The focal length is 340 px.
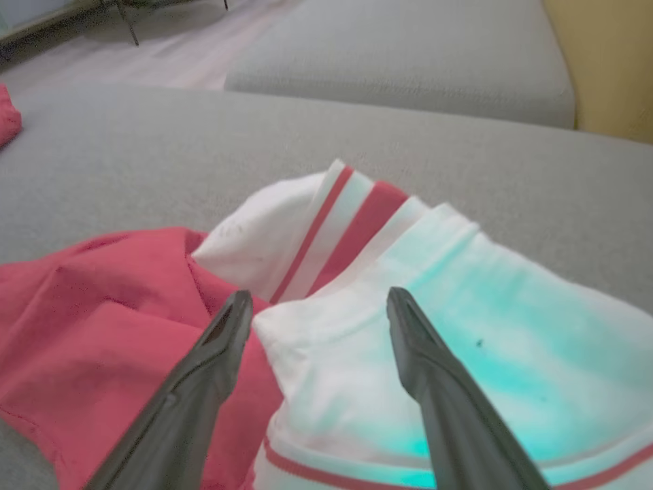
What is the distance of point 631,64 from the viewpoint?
40.9cm

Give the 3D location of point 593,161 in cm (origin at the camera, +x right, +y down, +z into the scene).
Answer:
(21.6, -6.7, 28.0)

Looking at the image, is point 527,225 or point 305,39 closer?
point 527,225

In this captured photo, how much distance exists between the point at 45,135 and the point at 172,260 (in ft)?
1.08

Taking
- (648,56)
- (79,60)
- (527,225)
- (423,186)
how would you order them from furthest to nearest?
(79,60), (648,56), (423,186), (527,225)

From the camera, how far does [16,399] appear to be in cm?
14.1

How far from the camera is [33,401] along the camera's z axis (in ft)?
0.46

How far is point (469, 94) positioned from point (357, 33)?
22.3 cm

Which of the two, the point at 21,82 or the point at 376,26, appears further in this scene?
the point at 21,82

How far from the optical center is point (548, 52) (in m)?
0.55

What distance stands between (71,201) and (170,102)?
188mm

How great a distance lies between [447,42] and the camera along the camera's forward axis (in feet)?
1.76

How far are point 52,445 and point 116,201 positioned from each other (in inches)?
7.12

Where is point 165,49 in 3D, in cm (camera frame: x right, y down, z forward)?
(-81.8, -99.3, 172.7)

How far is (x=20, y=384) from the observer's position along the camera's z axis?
5.58 inches

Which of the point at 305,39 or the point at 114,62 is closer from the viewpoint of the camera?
the point at 305,39

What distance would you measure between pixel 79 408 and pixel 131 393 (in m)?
0.03

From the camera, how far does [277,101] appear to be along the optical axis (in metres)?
0.38

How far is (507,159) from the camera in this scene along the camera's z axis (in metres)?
0.28

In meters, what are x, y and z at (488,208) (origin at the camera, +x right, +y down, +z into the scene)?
(0.110, -0.024, 0.234)

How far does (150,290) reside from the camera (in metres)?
0.15

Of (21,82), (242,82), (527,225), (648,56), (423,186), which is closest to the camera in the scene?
(527,225)

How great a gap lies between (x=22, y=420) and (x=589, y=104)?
2.224 feet
